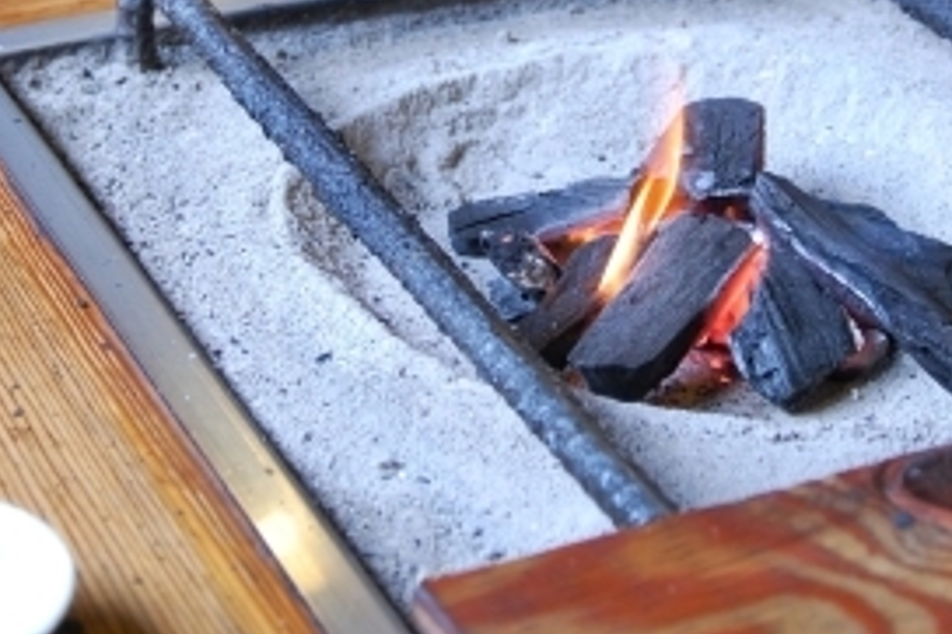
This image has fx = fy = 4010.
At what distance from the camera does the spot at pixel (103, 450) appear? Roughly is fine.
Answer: 1.4 metres.
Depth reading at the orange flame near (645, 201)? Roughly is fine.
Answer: 1.6 metres.
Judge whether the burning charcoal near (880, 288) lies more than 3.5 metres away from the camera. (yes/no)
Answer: No.
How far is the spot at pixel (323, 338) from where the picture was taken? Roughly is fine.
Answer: 1.5 metres.
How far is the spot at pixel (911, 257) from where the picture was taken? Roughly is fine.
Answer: 1.6 metres.
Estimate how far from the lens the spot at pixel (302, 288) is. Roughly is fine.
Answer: 1.6 metres.
